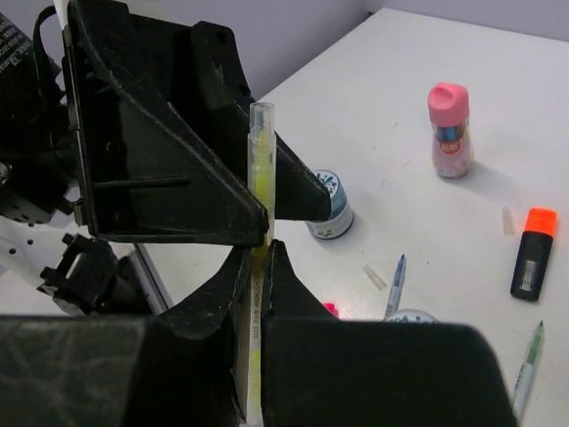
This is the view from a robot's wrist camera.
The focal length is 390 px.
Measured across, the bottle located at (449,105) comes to 3.8 cm.
